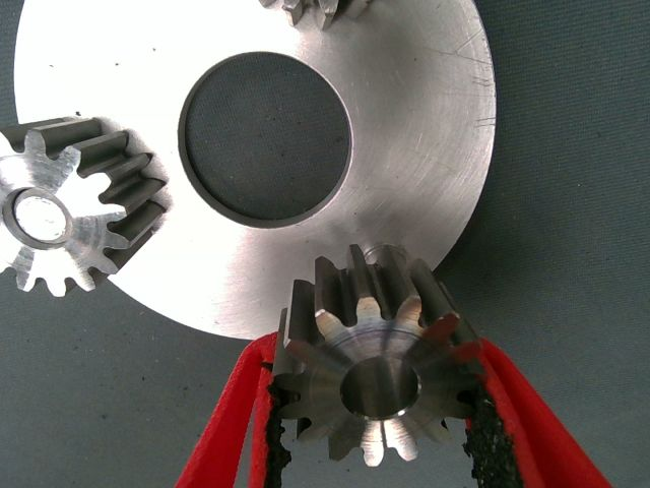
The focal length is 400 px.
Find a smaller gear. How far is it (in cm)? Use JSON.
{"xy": [77, 214], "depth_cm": 9.3}
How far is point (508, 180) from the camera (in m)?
0.133
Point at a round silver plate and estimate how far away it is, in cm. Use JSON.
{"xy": [407, 66], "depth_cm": 11.0}
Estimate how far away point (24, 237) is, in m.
0.096
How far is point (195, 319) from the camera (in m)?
0.137
